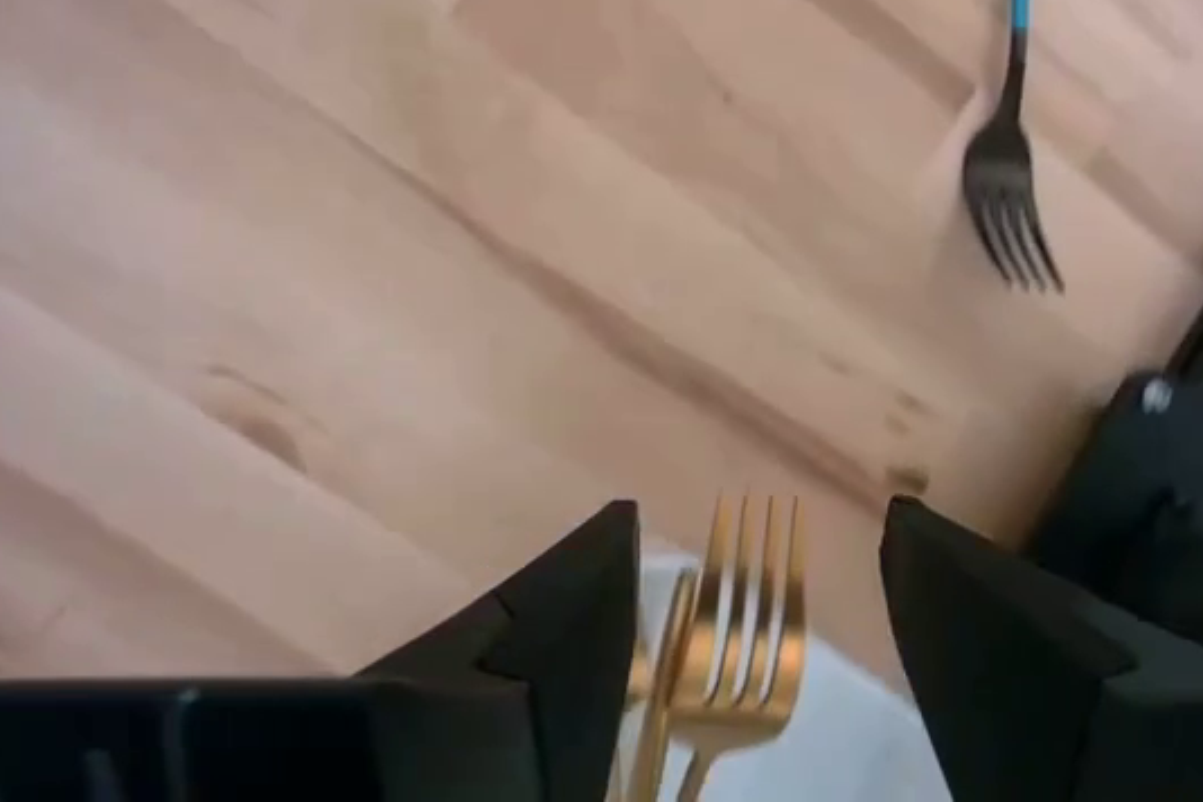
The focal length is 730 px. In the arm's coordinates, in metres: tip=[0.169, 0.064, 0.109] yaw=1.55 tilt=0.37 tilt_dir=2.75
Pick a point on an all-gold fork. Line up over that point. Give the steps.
All-gold fork: at (740, 600)
Spot straight below the gripper: (679, 453)
Error right in the image ~ 0.005 m
Error up in the image ~ -0.025 m
Image right, in the arm's axes = (cos(yaw), sin(yaw)) = (cos(1.55), sin(1.55)) = (0.021, 1.000)
Image up, in the arm's axes = (-sin(yaw), cos(yaw)) = (-1.000, 0.021)
Move = error right * image right + error up * image up = 0.005 * (0.021, 1.000) + (-0.025) * (-1.000, 0.021) = (0.025, 0.004) m
Target = tip + move = (0.169, 0.064) + (0.025, 0.004) = (0.194, 0.068) m
Length of the move = sqrt(0.025**2 + 0.004**2) = 0.025 m
Lined up already (within 0.02 m)? 0.025 >= 0.02, so no
